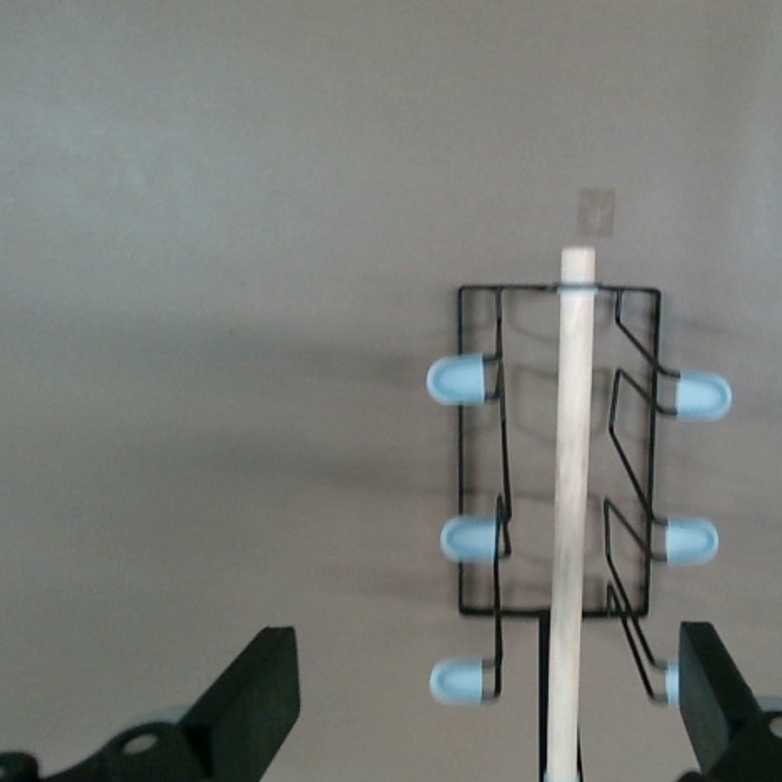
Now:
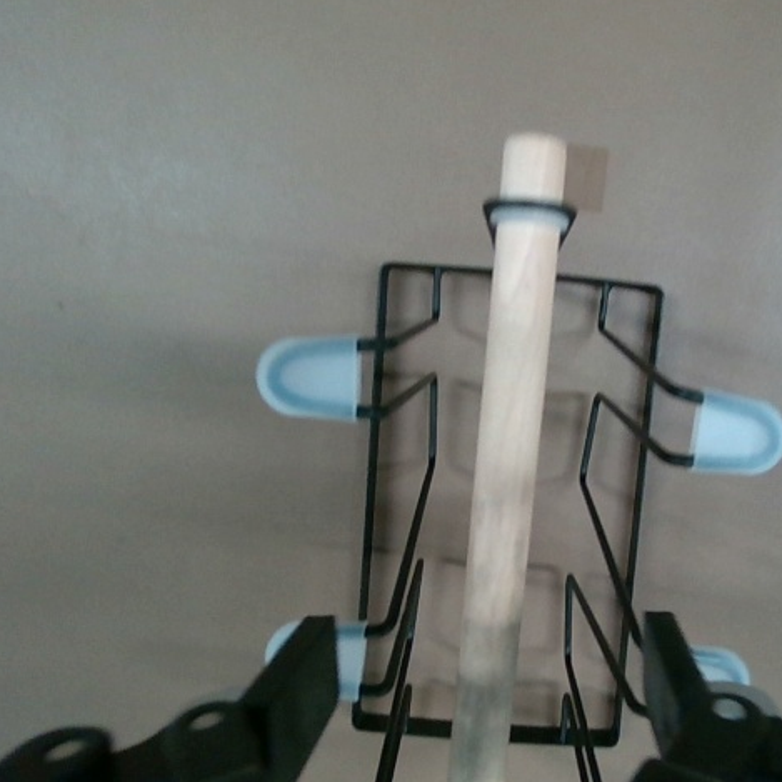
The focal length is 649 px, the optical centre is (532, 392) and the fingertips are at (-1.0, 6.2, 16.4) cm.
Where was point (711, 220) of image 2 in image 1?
[693, 236]
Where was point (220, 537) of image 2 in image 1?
[358, 488]
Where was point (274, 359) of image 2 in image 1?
[434, 374]
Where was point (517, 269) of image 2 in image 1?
[573, 322]
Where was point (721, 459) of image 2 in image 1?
[693, 412]
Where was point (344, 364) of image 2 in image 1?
[475, 375]
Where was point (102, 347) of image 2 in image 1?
[263, 360]
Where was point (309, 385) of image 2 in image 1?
[455, 390]
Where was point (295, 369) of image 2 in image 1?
[446, 380]
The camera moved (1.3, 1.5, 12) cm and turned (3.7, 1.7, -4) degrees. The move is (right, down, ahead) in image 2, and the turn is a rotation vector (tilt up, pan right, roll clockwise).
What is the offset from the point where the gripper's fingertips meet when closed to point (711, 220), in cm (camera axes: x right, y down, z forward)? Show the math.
Match in image 1: (693, 236)
Lens distortion: small
Corrected for the turn = (693, 236) rotated by (-3.7, -1.7, 4) degrees = (680, 291)
Shift in y = 291 - 220 = 71 px
Pixels from centre = 291 - 392 = -101 px
Depth = (focal length × move down - pixels from centre × move ahead) / shift = (649 × 1.5 - (-101) × 12) / 71 = (973.5 - (-1212)) / 71 = 2185.5 / 71 = 30.8 cm
Right of the camera = (x - centre x) × depth / focal length = (711 - 532) × 30.8 / 649 = 8.5 cm
Down from the camera = (y - centre y) × depth / focal length = (220 - 392) × 30.8 / 649 = -8.2 cm
From the fingertips = (right, down, depth) - fingertips = (8.5, -8.2, 30.8) - (-1.0, 6.2, 16.4) = (9.5, -14.4, 14.4) cm
Would the fingertips close on that exact spot? no
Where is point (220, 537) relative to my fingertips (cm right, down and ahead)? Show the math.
Match in image 1: (358, 488)
Lens distortion: small
Corrected for the turn = (358, 488) rotated by (-3.7, -1.7, 4) degrees = (327, 519)
Shift in x = 327 - 220 = 107 px
Pixels from centre = 327 - 532 = -205 px
Depth = (focal length × move right - pixels from centre × move ahead) / shift = (649 × 1.3 - (-205) × 12) / 107 = (843.7 - (-2460)) / 107 = 3303.7 / 107 = 30.9 cm
Right of the camera ≈ -14.9 cm
Down from the camera ≈ 7.0 cm
From the fingertips = (right, down, depth) - fingertips = (-14.9, 7.0, 30.9) - (-1.0, 6.2, 16.4) = (-13.9, 0.8, 14.5) cm
Would the fingertips close on that exact spot? no
